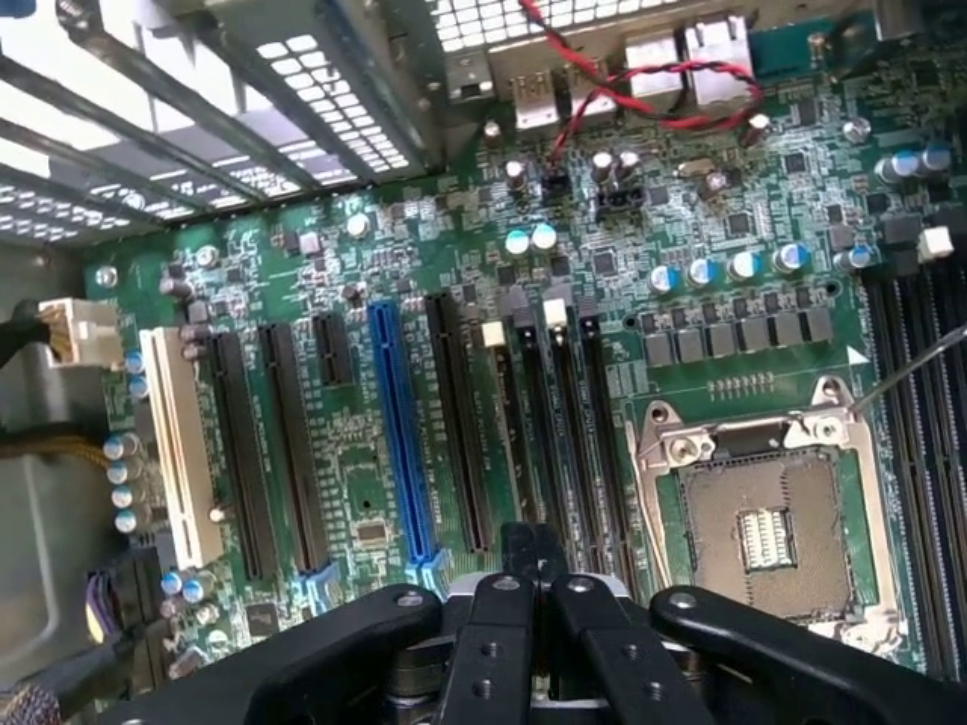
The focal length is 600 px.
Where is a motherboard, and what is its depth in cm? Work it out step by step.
Position in the image: (612, 343)
Edges: (127, 355), (876, 347)
Span in pixels = √((876 - 127)² + (355 - 347)²) = 749 px
Physical span ≈ 26.0 cm
Depth = focal length · physical span / span in pixels = 600 · 26.0 / 749 = 20.8 cm
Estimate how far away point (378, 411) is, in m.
0.214
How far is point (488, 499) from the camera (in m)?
0.208
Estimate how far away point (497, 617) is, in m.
0.097
